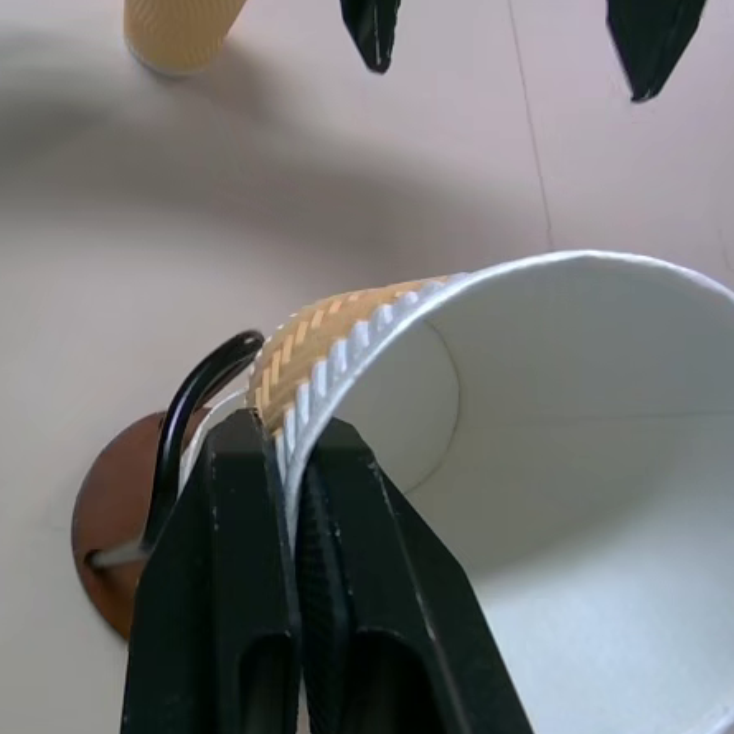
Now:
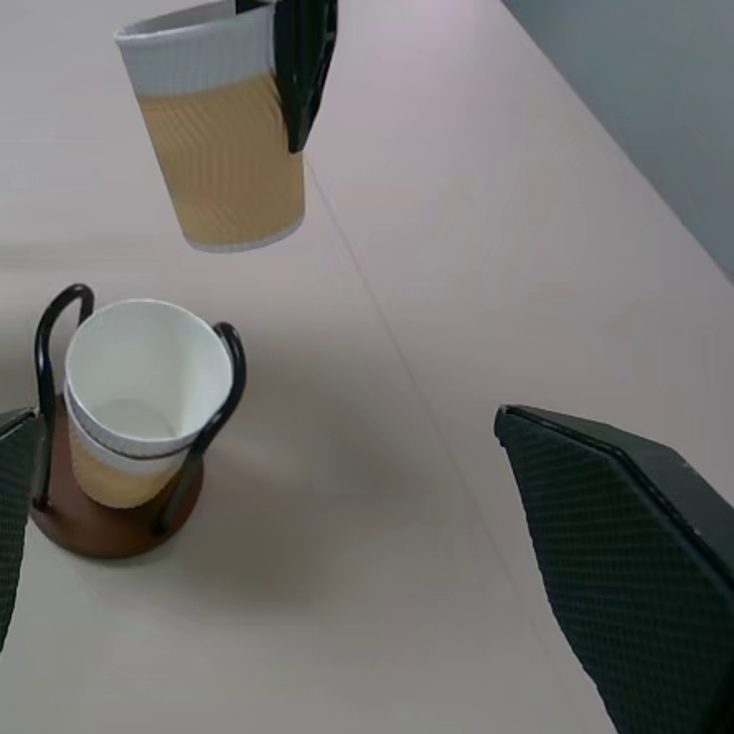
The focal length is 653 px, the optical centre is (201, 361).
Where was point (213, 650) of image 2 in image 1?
out of view
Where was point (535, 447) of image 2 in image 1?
on the gripper
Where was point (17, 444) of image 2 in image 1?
on the gripper
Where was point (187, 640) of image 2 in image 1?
out of view
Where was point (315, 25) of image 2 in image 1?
out of view
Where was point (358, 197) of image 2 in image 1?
[575, 242]
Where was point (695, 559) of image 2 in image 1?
on the gripper
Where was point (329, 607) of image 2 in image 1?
out of view
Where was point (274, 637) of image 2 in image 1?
out of view
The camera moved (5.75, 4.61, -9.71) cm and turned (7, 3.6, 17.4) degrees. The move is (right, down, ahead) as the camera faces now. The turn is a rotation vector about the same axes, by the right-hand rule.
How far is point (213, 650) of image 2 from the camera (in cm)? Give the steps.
Match in image 1: out of view, so can't triangulate
Depth by eye ≈ 32.8 cm
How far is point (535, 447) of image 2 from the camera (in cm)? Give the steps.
Match in image 1: it moves with the camera, so can't triangulate
Depth by eye ≈ 9.2 cm
